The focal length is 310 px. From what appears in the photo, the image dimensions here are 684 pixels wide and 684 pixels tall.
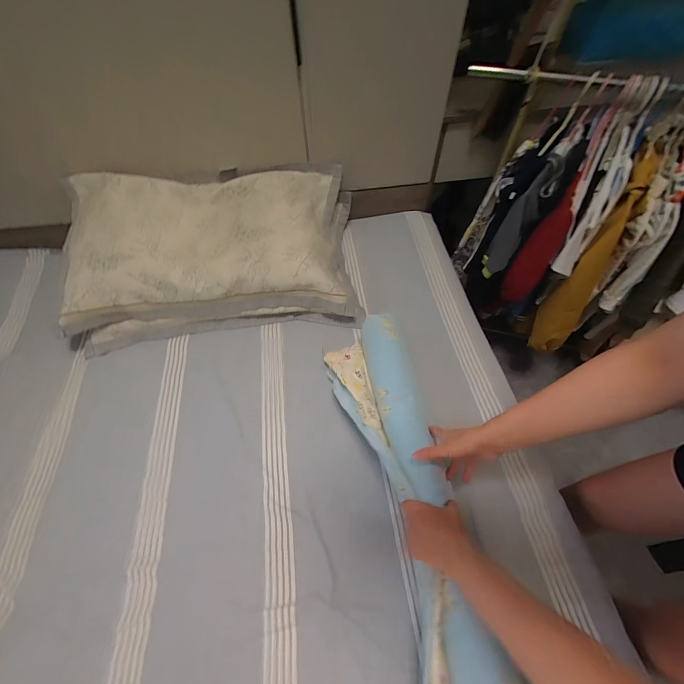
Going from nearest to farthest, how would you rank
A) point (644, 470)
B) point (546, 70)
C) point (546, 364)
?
point (644, 470)
point (546, 70)
point (546, 364)

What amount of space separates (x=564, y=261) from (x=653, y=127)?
0.301 meters

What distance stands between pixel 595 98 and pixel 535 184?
19.7 centimetres

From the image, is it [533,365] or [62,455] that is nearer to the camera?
[62,455]

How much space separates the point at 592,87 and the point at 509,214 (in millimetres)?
271

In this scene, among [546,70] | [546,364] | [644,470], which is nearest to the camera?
[644,470]

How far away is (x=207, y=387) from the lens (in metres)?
0.688

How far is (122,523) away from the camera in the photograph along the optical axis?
2.049ft

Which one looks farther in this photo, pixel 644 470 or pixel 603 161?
pixel 603 161

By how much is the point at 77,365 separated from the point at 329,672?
0.807 meters

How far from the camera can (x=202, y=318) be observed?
78.2cm

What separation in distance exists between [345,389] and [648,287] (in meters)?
0.747

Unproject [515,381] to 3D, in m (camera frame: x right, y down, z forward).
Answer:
(0.647, 0.148, 1.167)

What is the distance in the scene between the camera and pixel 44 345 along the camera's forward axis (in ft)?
2.480

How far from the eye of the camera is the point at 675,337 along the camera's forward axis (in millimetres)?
317

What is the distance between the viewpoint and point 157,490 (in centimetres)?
61.4

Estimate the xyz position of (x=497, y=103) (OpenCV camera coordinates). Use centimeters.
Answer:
(35.4, -54.1, 71.1)

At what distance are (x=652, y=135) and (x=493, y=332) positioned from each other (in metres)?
0.664

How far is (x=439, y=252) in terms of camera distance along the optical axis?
914mm

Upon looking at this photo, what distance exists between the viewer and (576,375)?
15.23 inches

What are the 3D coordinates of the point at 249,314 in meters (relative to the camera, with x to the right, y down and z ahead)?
(-0.236, -0.070, 0.795)

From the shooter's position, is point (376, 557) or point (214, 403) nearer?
point (376, 557)

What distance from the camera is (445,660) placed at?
15.86 inches
